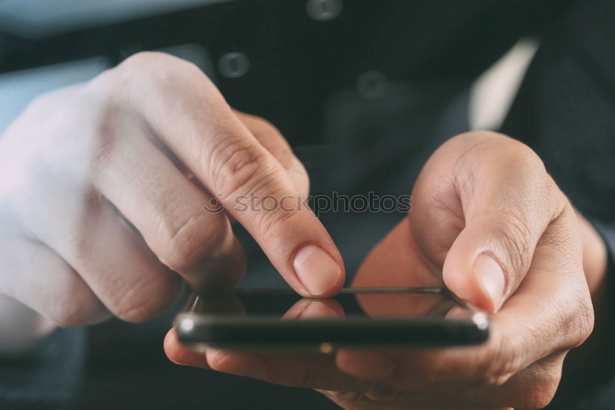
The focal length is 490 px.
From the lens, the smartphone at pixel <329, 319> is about 11.4 centimetres away.
